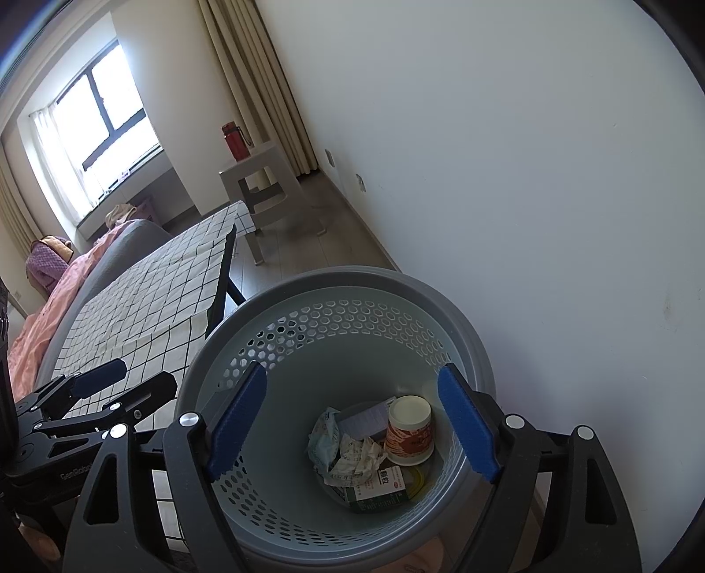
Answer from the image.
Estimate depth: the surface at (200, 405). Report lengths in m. Approx. 0.214 m
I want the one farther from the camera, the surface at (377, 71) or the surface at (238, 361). The surface at (377, 71)
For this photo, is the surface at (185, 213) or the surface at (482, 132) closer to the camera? The surface at (482, 132)
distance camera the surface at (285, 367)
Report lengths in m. Approx. 0.320 m
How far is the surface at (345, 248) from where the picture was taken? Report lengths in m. Approx. 1.091 m
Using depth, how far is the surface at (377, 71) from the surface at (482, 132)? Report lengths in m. Approx. 0.269 m
